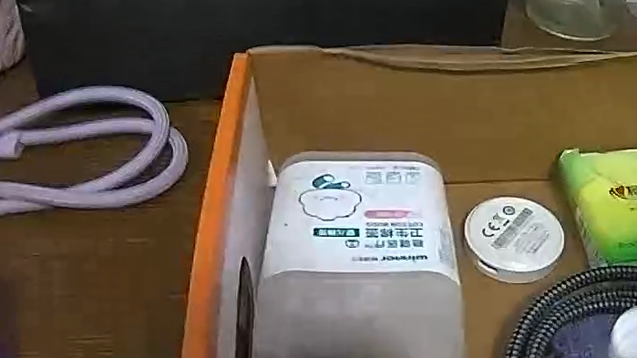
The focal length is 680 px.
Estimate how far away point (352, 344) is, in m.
0.206
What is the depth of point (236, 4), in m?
0.320
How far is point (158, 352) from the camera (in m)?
0.237
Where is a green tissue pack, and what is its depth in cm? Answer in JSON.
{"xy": [632, 199], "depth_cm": 27.1}
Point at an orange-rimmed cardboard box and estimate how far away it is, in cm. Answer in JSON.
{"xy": [213, 253], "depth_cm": 17.9}
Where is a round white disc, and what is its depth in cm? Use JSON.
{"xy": [514, 241], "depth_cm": 26.8}
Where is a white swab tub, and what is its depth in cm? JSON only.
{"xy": [359, 271], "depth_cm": 21.1}
